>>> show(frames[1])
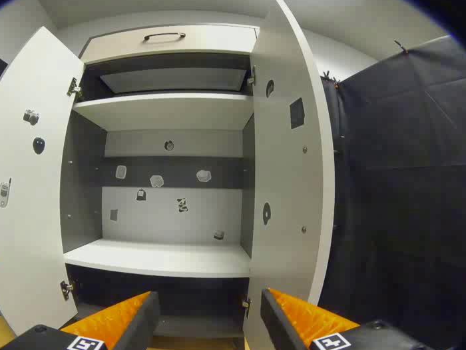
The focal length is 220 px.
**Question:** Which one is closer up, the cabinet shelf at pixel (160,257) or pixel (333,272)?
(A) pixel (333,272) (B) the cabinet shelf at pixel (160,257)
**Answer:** (B)

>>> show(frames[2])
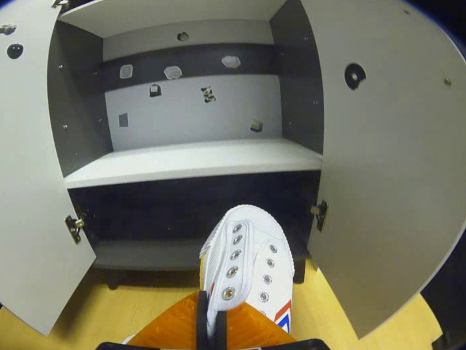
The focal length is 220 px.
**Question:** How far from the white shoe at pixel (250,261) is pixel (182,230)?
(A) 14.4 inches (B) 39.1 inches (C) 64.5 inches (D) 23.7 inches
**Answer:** (A)

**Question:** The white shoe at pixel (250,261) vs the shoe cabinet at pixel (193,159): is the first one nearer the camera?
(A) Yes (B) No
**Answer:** (A)

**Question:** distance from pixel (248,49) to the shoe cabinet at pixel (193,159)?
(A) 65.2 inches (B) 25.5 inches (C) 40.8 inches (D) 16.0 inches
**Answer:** (D)

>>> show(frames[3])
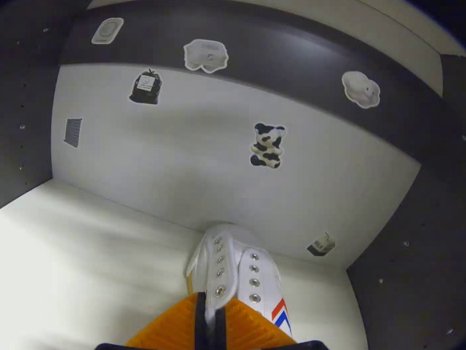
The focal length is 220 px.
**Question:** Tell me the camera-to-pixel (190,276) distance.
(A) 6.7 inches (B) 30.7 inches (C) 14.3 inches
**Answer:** (A)

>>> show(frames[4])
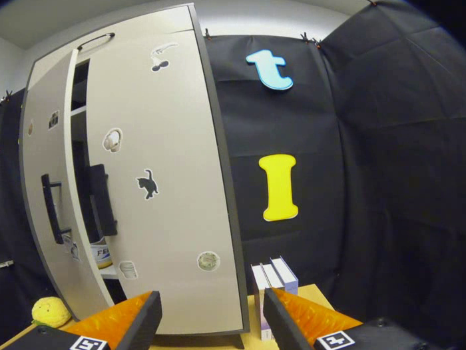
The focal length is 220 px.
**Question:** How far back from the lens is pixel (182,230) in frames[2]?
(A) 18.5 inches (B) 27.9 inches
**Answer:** (A)

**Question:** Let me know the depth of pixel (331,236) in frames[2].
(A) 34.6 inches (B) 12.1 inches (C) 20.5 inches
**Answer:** (B)

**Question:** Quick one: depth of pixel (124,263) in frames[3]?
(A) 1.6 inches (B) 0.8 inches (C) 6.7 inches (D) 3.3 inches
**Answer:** (C)

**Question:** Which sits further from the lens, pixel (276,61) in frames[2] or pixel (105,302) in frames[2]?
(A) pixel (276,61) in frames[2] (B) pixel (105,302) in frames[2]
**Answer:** (A)

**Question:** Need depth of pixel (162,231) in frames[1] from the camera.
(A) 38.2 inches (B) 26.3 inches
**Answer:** (B)

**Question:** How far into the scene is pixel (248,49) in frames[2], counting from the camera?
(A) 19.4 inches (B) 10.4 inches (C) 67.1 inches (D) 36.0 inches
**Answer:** (A)

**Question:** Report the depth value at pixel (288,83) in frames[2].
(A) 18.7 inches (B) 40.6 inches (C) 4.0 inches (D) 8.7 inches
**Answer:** (A)

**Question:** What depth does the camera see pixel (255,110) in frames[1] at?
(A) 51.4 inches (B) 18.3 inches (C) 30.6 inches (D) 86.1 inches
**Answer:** (B)

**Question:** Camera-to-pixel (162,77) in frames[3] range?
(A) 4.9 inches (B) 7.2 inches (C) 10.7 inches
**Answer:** (B)

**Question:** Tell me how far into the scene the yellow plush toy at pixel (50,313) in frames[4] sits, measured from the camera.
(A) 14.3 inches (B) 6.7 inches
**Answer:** (A)

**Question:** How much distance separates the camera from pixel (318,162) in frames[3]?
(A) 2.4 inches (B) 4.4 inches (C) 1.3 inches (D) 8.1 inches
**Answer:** (D)

